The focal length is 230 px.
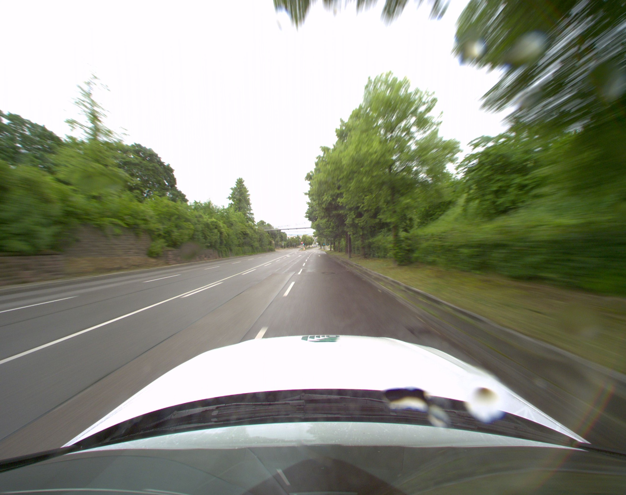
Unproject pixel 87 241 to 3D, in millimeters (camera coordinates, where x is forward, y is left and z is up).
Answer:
(13493, 13272, 244)

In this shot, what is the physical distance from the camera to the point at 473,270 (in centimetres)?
693

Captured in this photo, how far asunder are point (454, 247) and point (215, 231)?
90.2 feet

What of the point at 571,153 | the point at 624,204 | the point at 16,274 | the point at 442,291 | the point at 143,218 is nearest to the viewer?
the point at 571,153

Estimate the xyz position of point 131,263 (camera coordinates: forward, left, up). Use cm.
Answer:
(1525, 1214, -113)

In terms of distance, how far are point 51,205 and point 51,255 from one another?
7.35ft

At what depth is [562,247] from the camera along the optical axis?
4.33 m

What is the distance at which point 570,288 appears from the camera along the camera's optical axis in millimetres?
4283

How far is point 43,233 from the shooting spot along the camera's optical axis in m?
9.73

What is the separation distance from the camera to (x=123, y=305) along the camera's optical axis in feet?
20.5

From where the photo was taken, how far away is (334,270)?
49.9 ft

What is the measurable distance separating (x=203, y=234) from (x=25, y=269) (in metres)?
17.5

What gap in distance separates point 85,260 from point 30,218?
391 cm

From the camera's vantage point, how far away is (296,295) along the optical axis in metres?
7.37

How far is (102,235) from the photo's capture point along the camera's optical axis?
1431 centimetres

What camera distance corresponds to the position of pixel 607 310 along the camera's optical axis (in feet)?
10.8

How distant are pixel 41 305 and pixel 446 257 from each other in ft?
40.1

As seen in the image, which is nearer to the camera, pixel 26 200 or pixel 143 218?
pixel 26 200

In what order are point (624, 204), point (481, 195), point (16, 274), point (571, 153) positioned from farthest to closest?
1. point (481, 195)
2. point (16, 274)
3. point (624, 204)
4. point (571, 153)

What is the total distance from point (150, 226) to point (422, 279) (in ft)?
62.7

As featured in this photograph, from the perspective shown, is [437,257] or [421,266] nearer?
[437,257]

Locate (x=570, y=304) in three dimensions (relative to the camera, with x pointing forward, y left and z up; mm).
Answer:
(3699, -3998, -912)

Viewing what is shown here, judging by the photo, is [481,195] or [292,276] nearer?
[292,276]
